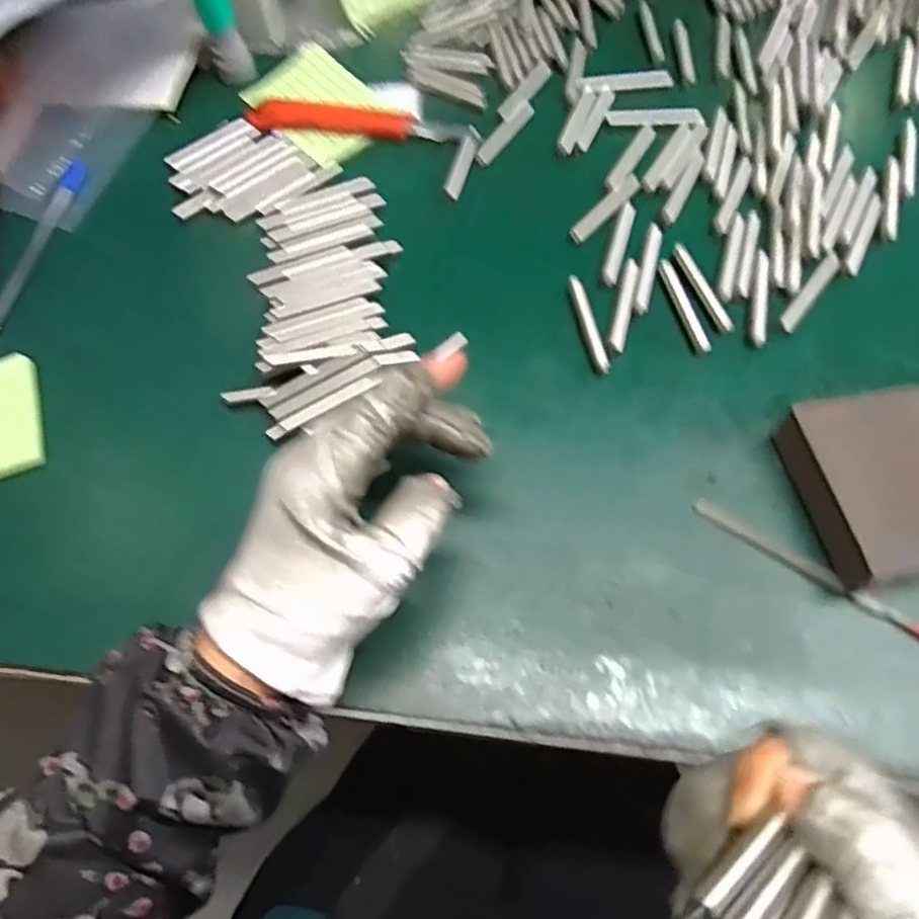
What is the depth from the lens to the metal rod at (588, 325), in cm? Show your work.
Edge pixels: (570, 276), (605, 374)
Actual size across the line of sight ≈ 5.5 cm
Size in pixels = √((605 - 570)² + (374 - 276)²) = 104 px
Focal length ≈ 680 px
Distance = focal length × actual size / size in pixels = 680 × 5.5 / 104 = 36.0 cm
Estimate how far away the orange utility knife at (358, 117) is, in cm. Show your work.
Edge pixels: (245, 112), (469, 129)
Actual size across the line of sight ≈ 14.5 cm
Size in pixels = √((469 - 245)² + (129 - 112)²) = 225 px
Distance = focal length × actual size / size in pixels = 680 × 14.5 / 225 = 43.8 cm
